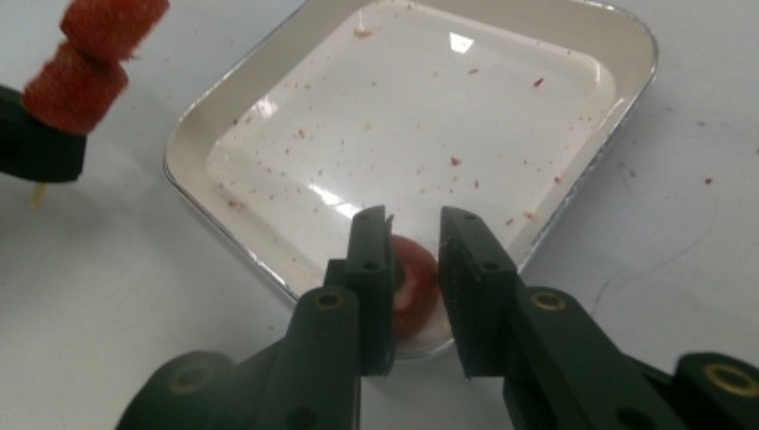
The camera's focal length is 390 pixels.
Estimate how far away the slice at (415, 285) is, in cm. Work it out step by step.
True span ≈ 2.2 cm
Opposite edges: (415, 242), (417, 333)
Span in pixels = √((417 - 415)² + (333 - 242)²) = 91 px
Distance = focal length · true span / span in pixels = 390 · 2.2 / 91 = 9.4 cm
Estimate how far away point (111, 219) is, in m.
0.177
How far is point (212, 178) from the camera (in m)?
0.169
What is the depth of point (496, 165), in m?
0.138
